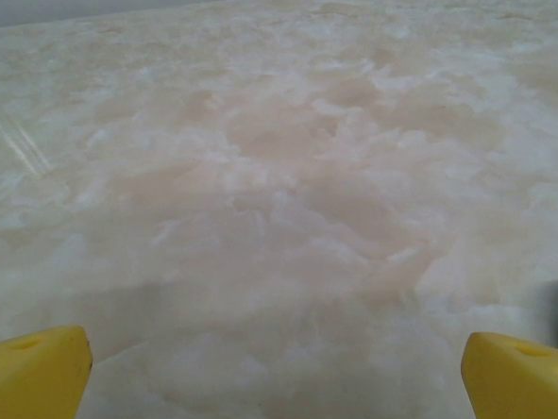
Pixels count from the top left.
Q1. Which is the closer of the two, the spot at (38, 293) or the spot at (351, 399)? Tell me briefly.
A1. The spot at (351, 399) is in front.

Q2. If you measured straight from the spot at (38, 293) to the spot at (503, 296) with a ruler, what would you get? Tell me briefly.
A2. Close to 21.0 centimetres.

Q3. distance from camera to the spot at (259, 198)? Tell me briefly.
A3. About 20.3 centimetres.

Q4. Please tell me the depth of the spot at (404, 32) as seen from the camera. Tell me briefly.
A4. 31.4 centimetres or so.

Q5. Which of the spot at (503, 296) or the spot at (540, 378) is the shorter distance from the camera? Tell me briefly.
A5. The spot at (540, 378) is nearer.

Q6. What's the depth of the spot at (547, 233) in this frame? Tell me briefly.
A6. Maybe 17.5 centimetres.

